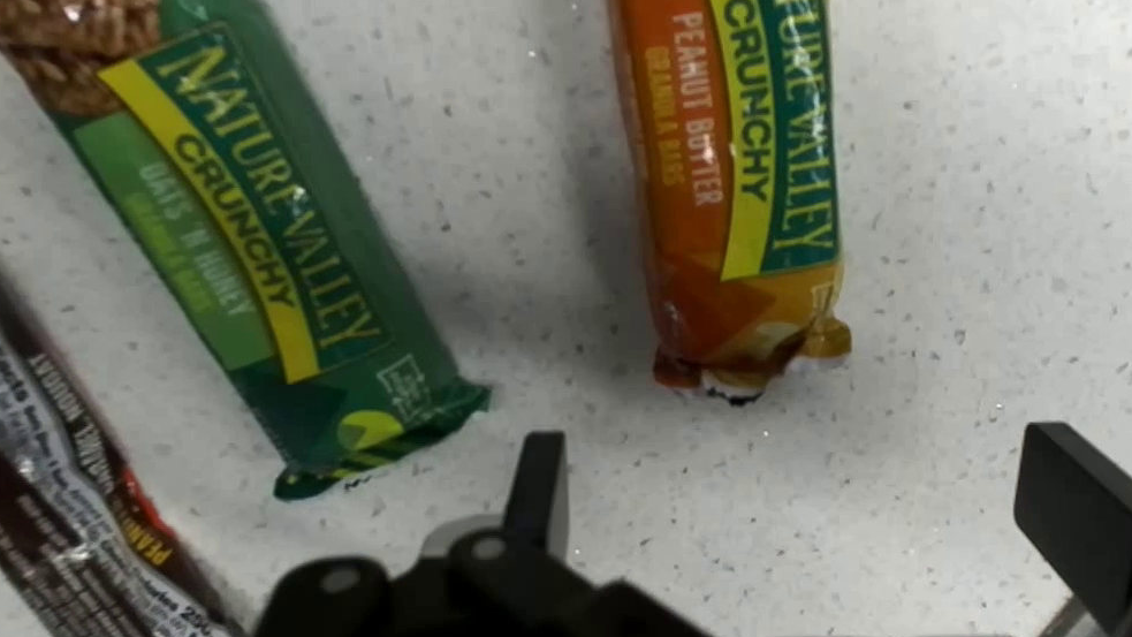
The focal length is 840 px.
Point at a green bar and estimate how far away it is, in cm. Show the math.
Position in the image: (258, 227)
Edge pixels: (133, 238), (323, 114)
Span in the image = √((323 − 133)² + (238 − 114)²) = 227 px
Actual span ≈ 4.3 cm
Distance = focal length × actual span ÷ span in the image = 840 × 4.3 ÷ 227 = 15.9 cm
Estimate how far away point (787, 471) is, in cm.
21.9
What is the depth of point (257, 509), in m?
0.216
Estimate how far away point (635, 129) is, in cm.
16.1
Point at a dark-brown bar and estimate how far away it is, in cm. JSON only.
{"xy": [39, 480], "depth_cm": 18.4}
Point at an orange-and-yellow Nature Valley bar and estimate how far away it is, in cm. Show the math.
Position in the image: (738, 167)
Edge pixels: (638, 184), (836, 171)
Span in the image = √((836 − 638)² + (184 − 171)²) = 198 px
Actual span ≈ 3.8 cm
Distance = focal length × actual span ÷ span in the image = 840 × 3.8 ÷ 198 = 16.1 cm
